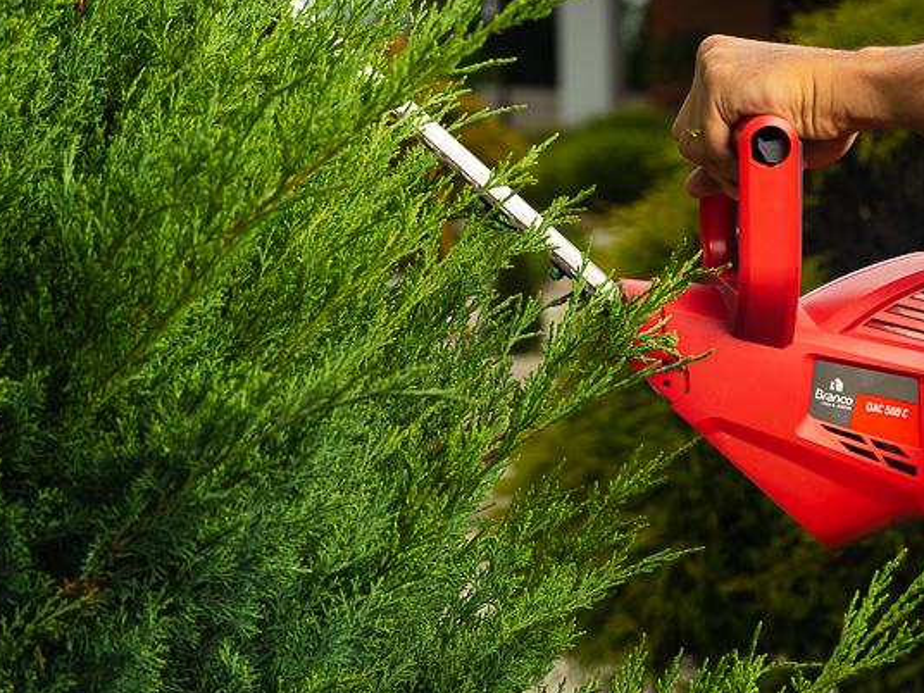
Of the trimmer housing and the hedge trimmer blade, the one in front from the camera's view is the hedge trimmer blade.
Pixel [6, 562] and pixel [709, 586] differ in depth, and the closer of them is pixel [6, 562].
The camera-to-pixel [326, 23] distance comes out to 1.59 m.
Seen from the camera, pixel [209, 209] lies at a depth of 1.46 m.
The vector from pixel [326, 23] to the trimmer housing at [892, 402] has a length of 0.56 m.
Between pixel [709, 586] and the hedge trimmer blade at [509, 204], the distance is 1.31 m.
